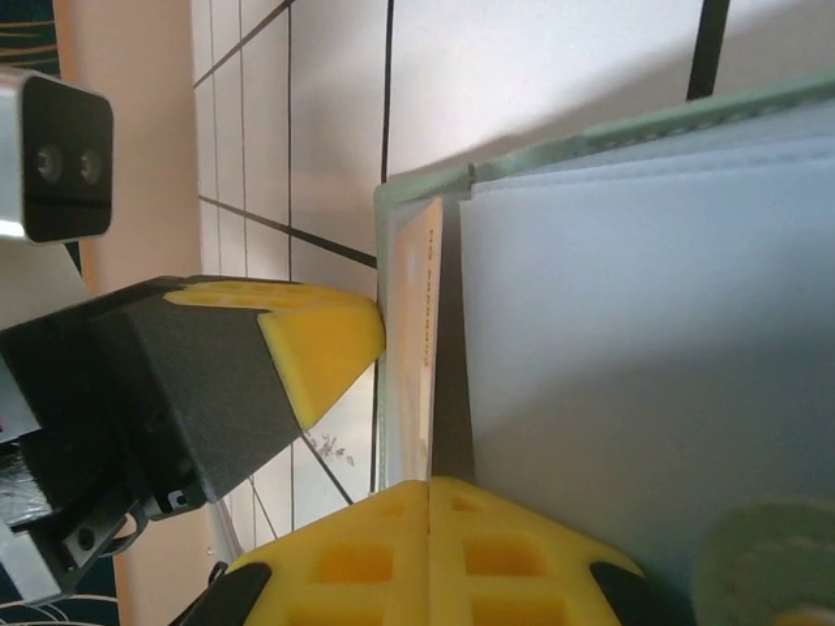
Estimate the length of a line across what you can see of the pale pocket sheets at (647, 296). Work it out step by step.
True size ≈ 6.0 cm
Edges: (647, 140), (647, 566)
Apparent size = 566 - 140 = 426 px
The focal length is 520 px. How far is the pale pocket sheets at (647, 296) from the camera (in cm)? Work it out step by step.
Depth = focal length · true size / apparent size = 520 · 6.0 / 426 = 7.3 cm
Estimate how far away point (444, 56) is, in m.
0.13
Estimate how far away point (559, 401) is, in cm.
8.2
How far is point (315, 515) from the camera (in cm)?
25.2
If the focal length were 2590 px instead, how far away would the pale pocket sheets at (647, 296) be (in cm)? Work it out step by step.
Depth = focal length · true size / apparent size = 2590 · 6.0 / 426 = 36.5 cm
